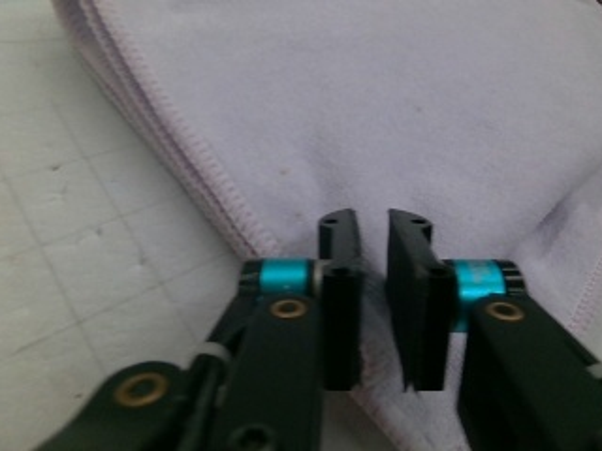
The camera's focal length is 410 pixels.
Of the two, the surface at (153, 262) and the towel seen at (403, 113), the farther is the towel seen at (403, 113).
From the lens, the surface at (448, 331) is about 2.9 in away.
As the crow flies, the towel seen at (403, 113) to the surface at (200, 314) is 4.3 in.
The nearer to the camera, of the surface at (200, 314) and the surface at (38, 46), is the surface at (200, 314).
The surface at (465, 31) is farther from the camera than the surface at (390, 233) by 4.5 in.
